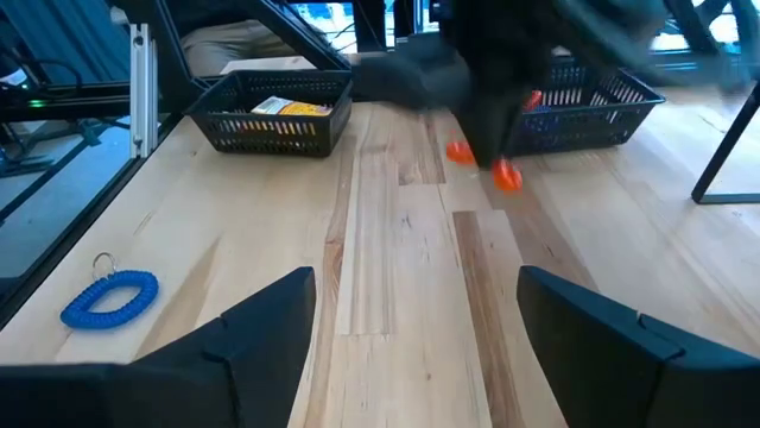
Q: Should a hand pushing the blue coil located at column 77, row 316 toward the gripper rest on its left side, camera's view?
A: yes
Q: Looking through the wrist camera, on which side of the gripper would you not find the blue coil: right or left?
A: right
